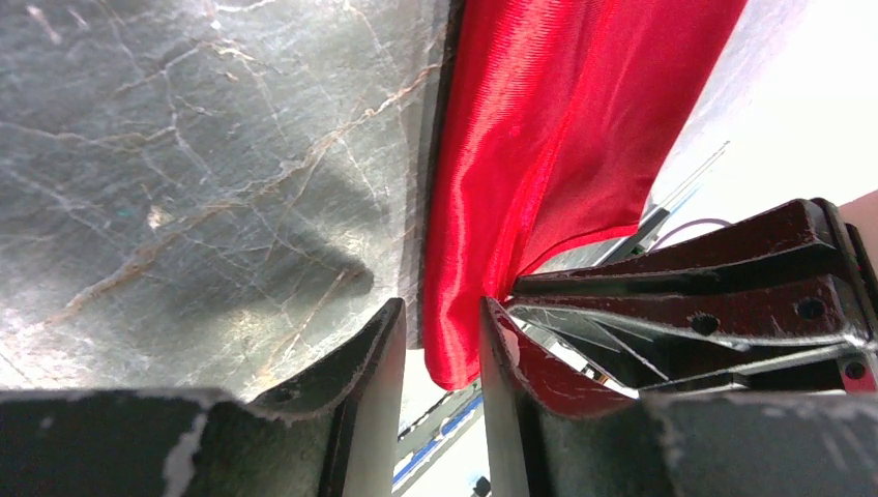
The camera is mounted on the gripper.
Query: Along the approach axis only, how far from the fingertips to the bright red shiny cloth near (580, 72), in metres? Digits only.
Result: 0.053
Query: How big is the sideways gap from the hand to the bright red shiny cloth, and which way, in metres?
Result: right: 0.045
